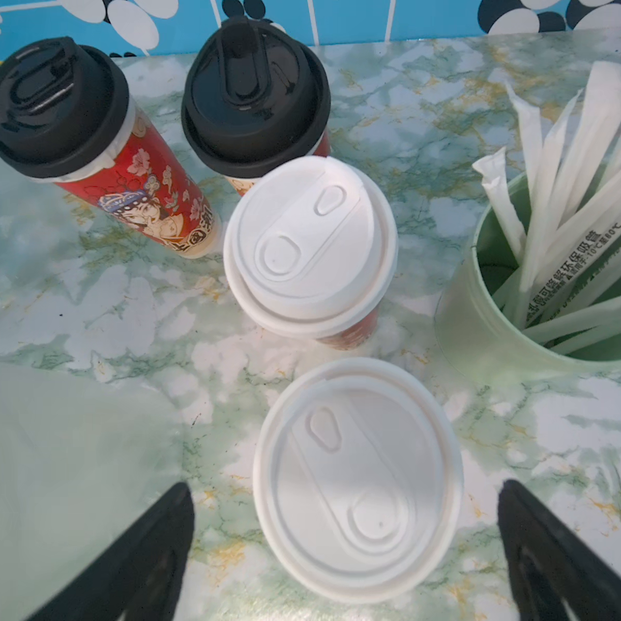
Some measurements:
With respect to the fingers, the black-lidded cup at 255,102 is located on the left.
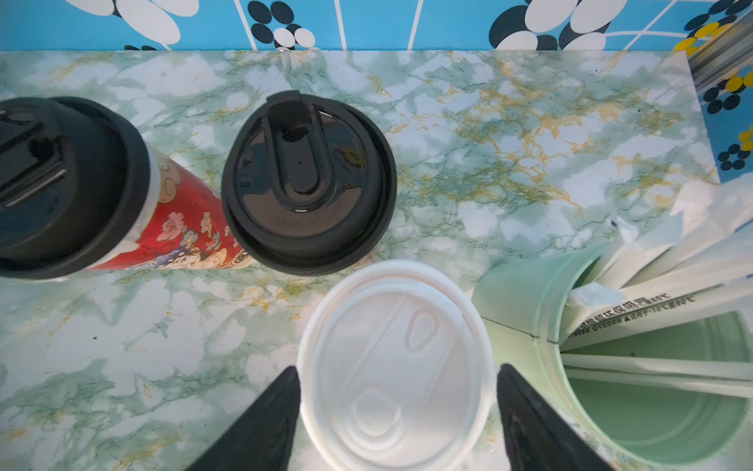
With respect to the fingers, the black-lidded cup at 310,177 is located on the left.
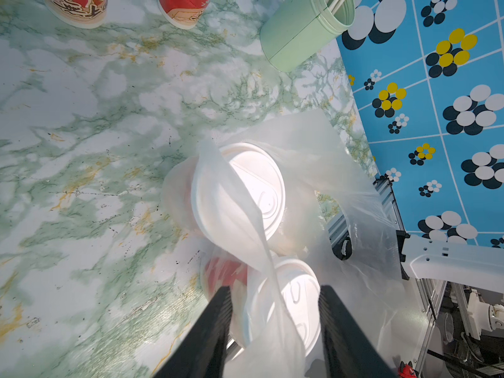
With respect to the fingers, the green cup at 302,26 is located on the right.
